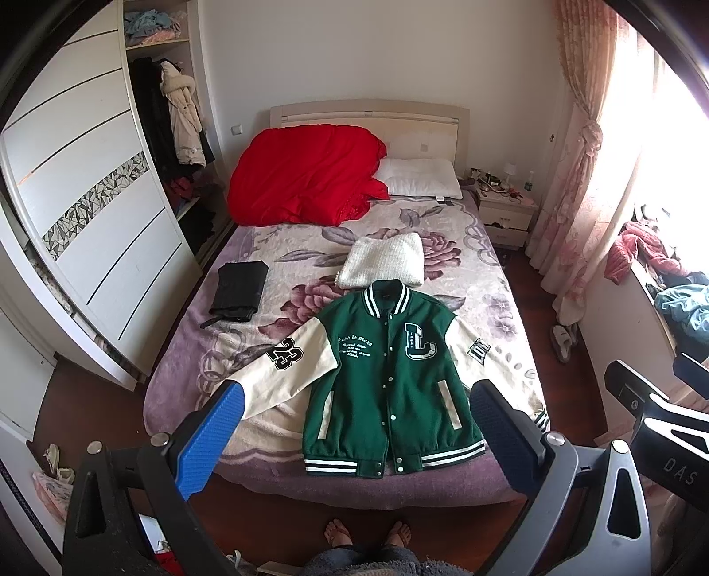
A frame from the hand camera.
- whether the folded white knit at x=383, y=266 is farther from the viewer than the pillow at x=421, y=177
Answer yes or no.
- No
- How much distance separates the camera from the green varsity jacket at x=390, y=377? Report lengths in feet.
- 2.6 ft
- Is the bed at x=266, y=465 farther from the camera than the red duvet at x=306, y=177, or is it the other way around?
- The red duvet
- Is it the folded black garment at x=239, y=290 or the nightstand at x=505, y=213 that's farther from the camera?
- The nightstand
